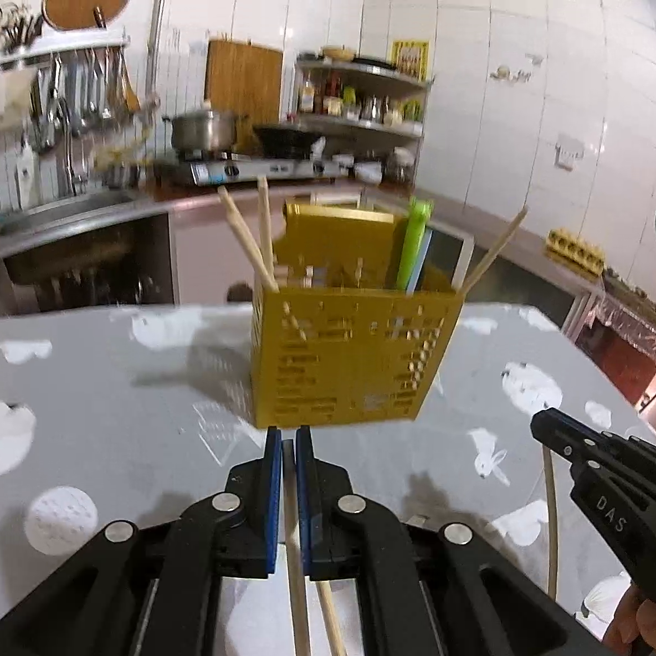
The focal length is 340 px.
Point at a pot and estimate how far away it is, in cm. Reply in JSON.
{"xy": [209, 131], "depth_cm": 99.4}
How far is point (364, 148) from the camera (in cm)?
180.3
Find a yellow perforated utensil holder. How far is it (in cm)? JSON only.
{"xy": [341, 348], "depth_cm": 24.2}
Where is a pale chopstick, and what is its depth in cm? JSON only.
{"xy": [332, 624], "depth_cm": 15.5}
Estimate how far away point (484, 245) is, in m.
1.09
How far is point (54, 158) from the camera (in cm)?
94.0
